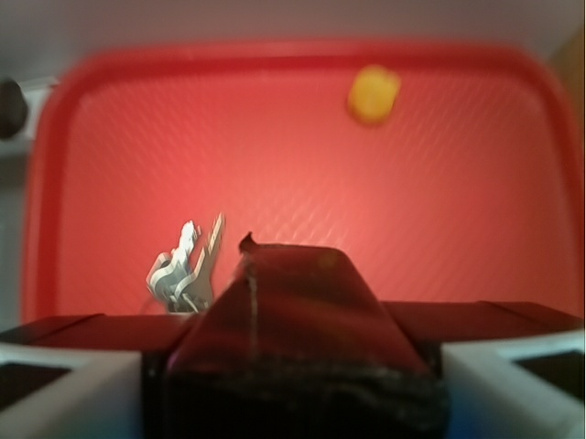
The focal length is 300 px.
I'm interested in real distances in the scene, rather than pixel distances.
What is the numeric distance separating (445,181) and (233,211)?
159 millimetres

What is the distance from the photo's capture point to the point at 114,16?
0.23 m

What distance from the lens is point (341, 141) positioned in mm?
226

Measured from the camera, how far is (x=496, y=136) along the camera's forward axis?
228 millimetres

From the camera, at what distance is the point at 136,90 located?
0.23 meters

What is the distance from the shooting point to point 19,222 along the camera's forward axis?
0.23 meters

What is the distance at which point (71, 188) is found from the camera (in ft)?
0.72

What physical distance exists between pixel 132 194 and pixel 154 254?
48mm

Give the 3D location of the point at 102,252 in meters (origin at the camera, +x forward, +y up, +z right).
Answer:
(0.211, -0.021, -0.126)

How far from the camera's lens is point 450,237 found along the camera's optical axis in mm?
215

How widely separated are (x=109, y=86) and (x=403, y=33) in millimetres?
244

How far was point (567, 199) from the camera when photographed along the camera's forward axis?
0.721ft

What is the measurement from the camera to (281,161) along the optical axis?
8.79 inches

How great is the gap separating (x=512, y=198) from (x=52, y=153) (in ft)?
1.15

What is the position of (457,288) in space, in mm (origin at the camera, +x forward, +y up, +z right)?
(209, -46, 127)

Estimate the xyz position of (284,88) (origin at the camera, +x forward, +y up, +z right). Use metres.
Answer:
(0.234, 0.106, 0.005)

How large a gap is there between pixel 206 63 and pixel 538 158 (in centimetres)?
27.5

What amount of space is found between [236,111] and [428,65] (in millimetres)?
158
